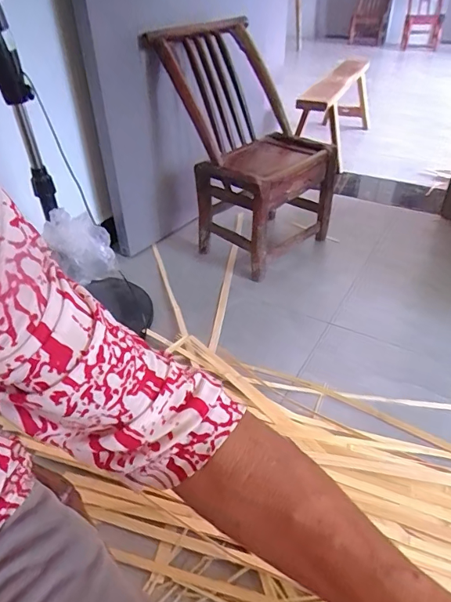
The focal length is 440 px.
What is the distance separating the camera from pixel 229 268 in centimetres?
140.8

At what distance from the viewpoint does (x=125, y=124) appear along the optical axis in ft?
4.098

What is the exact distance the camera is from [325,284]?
1.411m

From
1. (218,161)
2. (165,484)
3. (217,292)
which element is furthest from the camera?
(217,292)

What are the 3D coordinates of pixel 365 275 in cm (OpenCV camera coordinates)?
(44.6, -8.1, 139.3)

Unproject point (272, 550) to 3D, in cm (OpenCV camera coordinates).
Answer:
(2.8, 15.0, 26.3)

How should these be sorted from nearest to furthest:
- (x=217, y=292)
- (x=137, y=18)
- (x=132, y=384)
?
(x=132, y=384) → (x=137, y=18) → (x=217, y=292)

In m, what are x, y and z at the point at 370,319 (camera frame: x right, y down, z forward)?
(0.402, 0.051, 1.208)

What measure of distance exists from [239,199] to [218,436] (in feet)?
3.593

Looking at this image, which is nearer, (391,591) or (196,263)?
(391,591)

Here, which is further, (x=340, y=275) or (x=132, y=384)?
(x=340, y=275)

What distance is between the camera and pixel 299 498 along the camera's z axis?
0.849 ft

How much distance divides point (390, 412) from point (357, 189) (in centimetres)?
147.5

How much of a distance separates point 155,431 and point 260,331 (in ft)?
3.642

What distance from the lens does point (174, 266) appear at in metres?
1.560

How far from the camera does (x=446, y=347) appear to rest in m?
1.102

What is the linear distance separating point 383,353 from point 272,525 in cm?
89.5

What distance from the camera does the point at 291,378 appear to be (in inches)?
40.30

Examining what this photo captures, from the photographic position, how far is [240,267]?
4.735 feet

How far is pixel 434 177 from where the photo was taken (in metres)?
2.184

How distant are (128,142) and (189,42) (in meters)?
0.376

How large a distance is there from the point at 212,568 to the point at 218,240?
0.978m
